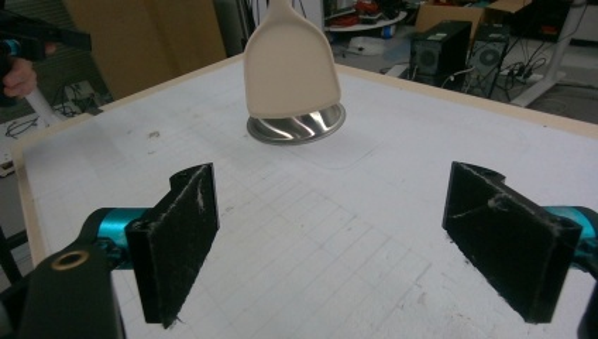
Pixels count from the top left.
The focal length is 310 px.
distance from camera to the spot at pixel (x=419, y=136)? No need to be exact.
Approximately 38 cm.

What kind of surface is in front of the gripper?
It is a white tabletop with faint lines and smudges and a light wooden edge.

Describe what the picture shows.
A beige spatula stands upright over a shiny metal base on a white table, with two black gripper fingers in the foreground and computer equipment behind.

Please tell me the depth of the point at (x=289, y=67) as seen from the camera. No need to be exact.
Approximately 38 cm.

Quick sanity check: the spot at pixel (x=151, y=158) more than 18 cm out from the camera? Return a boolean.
True

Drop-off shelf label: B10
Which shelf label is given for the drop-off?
The drop-off shelf label is B10.

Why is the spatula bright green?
It isn't green; it's beige.

